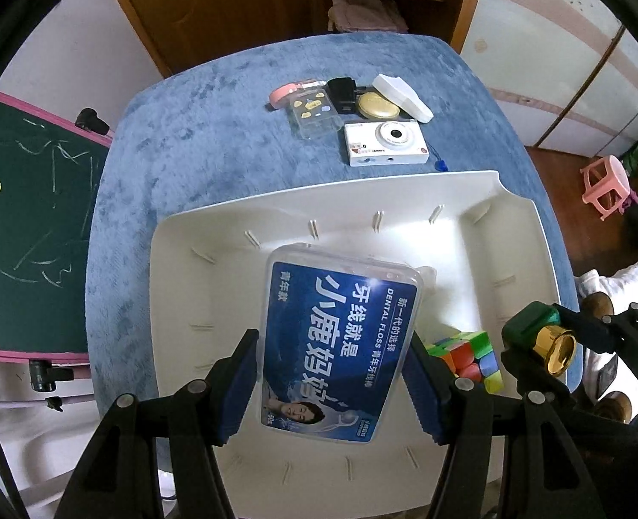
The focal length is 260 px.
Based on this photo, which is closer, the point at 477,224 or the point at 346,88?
the point at 477,224

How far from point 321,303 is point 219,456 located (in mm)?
219

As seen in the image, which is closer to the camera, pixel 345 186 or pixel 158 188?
pixel 345 186

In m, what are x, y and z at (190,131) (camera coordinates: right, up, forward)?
(-0.185, 0.183, 0.311)

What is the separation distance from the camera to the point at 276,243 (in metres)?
0.253

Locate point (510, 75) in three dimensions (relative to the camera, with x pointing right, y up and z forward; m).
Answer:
(0.689, 0.685, 0.587)

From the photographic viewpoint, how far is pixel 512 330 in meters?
0.119

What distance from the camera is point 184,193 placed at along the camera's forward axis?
283 mm

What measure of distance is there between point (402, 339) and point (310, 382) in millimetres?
39

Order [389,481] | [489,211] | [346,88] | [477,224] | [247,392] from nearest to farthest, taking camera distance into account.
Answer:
[247,392], [389,481], [489,211], [477,224], [346,88]

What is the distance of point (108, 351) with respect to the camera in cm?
24.1

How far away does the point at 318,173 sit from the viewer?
27.4cm

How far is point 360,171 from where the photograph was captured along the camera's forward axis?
0.886 feet

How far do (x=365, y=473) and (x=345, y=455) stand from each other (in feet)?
0.101

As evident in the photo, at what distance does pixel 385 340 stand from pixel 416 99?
30.5cm

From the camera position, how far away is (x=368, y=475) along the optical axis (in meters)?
0.167

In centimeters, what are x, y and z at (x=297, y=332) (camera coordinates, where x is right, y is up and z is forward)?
(-0.8, -2.6, 9.2)

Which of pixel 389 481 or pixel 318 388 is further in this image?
pixel 389 481

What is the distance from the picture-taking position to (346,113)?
29.3 centimetres

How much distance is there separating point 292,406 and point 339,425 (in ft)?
0.073

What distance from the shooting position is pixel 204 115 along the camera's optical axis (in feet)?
1.040

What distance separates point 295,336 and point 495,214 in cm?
22.5

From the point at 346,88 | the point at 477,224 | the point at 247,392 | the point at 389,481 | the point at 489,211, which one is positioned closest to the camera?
the point at 247,392
